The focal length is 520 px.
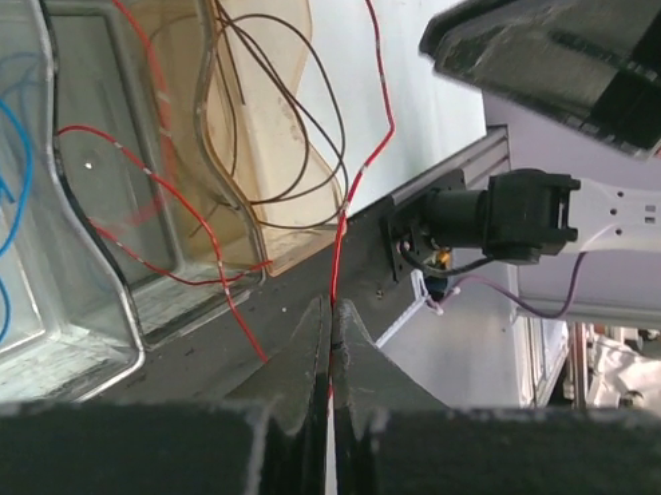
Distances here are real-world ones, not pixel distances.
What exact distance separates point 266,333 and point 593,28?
28.1 cm

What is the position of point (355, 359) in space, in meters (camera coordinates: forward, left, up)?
(0.096, -0.005, -0.020)

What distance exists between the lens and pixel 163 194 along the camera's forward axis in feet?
0.975

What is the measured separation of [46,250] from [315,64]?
0.252 metres

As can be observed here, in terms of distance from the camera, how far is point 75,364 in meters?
0.222

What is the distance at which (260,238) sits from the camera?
273 mm

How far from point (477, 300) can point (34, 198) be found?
0.606m

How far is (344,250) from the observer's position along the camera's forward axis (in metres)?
0.454

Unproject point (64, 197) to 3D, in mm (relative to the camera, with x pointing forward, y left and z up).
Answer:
(209, 106, 20)

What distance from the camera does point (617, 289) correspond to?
788 millimetres

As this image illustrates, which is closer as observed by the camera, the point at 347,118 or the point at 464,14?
the point at 464,14

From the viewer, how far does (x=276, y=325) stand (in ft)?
1.248

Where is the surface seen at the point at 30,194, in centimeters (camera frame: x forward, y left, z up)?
(22.7, 13.1, 2.3)

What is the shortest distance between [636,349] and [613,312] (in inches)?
41.41

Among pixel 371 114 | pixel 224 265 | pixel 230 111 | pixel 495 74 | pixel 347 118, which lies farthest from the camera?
pixel 371 114

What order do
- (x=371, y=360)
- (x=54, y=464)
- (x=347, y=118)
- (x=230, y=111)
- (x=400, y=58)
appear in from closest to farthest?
(x=54, y=464), (x=371, y=360), (x=230, y=111), (x=347, y=118), (x=400, y=58)

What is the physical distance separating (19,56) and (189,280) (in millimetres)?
142

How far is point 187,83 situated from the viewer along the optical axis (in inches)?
10.33

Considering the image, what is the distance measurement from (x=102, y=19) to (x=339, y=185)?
0.227 meters

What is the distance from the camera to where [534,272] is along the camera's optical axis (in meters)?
0.853

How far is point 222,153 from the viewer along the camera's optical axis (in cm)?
33.5

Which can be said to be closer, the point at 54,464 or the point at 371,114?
the point at 54,464

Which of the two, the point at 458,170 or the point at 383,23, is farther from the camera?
the point at 458,170
